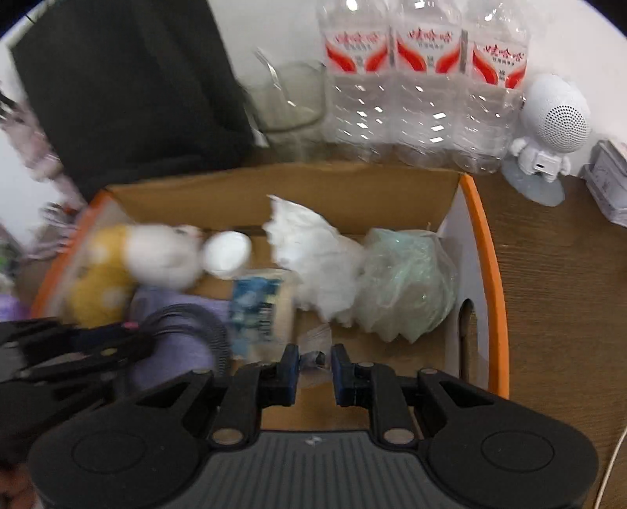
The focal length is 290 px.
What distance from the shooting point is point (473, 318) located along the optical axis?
5.82 inches

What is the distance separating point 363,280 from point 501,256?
132 mm

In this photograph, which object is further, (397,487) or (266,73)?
(266,73)

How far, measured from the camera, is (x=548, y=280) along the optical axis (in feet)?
0.62

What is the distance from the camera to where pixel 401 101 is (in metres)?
0.22

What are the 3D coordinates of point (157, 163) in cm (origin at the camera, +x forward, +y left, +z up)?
(25.9, 16.7, 12.6)

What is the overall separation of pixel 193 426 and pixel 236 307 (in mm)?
135

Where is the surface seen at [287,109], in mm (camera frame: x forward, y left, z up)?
(268, 30, 182)

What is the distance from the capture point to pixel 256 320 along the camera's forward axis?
18.9cm

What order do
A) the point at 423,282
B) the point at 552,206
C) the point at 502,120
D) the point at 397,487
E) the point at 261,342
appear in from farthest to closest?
the point at 552,206 → the point at 502,120 → the point at 261,342 → the point at 423,282 → the point at 397,487

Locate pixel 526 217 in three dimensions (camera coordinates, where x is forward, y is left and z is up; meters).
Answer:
(0.225, -0.206, 0.063)

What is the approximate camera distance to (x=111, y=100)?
18.9 cm

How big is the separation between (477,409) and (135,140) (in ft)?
1.10

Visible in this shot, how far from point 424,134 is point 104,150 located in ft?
1.17

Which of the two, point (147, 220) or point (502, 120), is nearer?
point (502, 120)

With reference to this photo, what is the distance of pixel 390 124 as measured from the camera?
0.820ft

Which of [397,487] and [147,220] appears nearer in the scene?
[397,487]

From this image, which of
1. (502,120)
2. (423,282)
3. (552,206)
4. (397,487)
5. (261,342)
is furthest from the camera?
(552,206)

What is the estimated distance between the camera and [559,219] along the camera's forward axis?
0.22 metres

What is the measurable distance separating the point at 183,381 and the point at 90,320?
185 mm

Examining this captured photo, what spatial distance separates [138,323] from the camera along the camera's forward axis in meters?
0.21

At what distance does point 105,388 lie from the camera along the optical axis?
114 mm

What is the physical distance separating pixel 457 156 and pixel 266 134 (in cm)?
20.4
